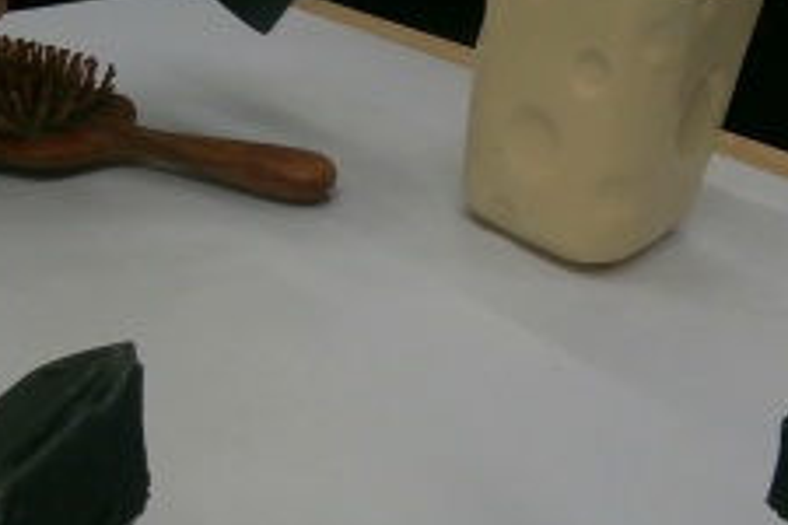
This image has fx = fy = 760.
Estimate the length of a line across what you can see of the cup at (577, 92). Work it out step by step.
Actual size ~ 9.8 cm
Edges: (473, 73), (721, 119)
Apparent size = sqrt((721 - 473)**2 + (119 - 73)**2) = 252 px
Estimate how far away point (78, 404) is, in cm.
7.8
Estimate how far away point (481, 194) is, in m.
0.32
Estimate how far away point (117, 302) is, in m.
0.27
